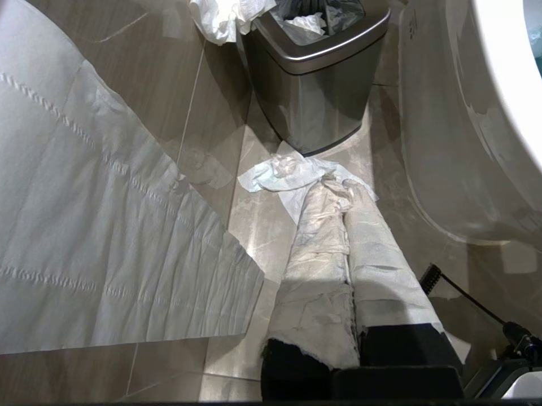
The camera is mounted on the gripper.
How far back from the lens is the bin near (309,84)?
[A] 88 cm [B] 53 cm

B

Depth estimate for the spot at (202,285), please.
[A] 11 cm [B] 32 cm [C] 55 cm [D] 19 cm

B

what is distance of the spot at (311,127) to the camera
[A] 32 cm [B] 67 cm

B

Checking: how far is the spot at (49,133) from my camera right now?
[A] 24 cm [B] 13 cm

B

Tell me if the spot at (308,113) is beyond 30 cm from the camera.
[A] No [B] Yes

B

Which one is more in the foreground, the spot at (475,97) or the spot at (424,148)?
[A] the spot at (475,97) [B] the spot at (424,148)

A

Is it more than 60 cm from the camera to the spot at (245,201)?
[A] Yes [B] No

A

